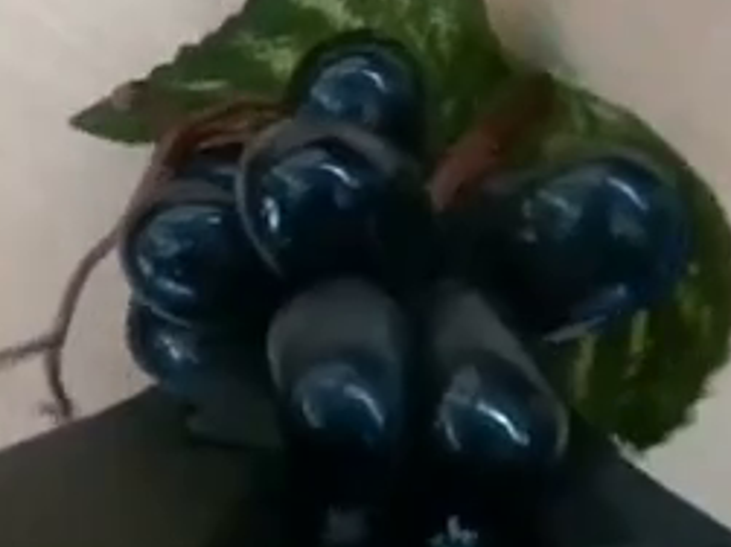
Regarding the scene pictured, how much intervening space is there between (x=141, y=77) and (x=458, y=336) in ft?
0.221

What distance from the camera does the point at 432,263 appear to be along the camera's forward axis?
93mm

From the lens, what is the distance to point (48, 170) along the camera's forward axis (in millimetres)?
131

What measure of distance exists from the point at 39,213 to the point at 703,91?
0.302 ft

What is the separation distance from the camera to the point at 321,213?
0.274ft

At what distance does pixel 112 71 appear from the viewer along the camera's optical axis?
12.6cm

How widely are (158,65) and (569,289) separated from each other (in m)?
0.066

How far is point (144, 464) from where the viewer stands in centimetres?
6.3

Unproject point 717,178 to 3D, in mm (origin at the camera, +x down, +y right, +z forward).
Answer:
(-13, 45, 129)

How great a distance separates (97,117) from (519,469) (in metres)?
0.078

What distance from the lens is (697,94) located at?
126 millimetres

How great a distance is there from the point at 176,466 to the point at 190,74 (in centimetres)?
6.7

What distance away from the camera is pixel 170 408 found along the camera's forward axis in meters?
0.080

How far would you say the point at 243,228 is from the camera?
0.086m

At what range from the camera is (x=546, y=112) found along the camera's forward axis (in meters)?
0.117

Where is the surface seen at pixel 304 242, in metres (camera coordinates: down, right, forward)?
(-0.003, -0.006, 0.084)

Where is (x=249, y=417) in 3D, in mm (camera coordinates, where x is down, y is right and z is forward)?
(12, -10, 77)

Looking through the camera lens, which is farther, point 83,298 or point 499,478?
point 83,298
